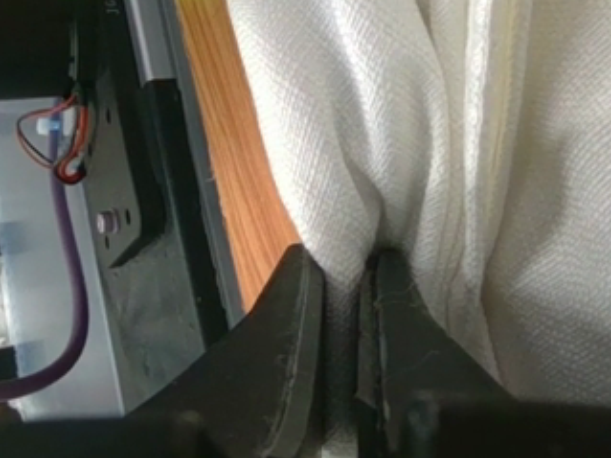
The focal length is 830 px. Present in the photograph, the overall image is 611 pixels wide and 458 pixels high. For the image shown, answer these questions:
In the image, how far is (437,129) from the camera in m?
0.123

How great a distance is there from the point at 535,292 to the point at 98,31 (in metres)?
0.239

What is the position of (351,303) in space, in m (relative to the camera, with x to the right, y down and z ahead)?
(0.006, 0.010, 0.114)

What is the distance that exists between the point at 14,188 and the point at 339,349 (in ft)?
1.999

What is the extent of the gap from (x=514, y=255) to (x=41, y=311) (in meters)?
0.532

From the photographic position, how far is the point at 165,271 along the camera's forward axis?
0.308 meters

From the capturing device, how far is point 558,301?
0.121m

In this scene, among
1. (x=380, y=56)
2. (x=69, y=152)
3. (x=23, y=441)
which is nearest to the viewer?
(x=23, y=441)

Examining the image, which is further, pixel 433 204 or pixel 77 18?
pixel 77 18

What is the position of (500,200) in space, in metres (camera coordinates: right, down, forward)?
(0.030, -0.005, 0.126)

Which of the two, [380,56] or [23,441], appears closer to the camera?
[23,441]

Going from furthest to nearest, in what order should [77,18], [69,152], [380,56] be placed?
[69,152] → [77,18] → [380,56]

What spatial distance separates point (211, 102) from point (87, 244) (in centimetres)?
18.3

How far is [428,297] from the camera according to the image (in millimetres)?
130

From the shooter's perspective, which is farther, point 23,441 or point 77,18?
point 77,18

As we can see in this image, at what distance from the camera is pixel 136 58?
308mm

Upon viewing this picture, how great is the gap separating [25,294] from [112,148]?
0.387 meters

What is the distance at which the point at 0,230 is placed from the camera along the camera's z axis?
0.758m

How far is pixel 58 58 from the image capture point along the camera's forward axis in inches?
12.73

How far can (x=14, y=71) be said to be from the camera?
1.046 feet

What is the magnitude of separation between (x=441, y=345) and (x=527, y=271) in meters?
0.037

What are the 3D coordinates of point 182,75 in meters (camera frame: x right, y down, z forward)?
(-0.044, -0.056, 0.300)

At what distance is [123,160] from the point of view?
12.10 inches
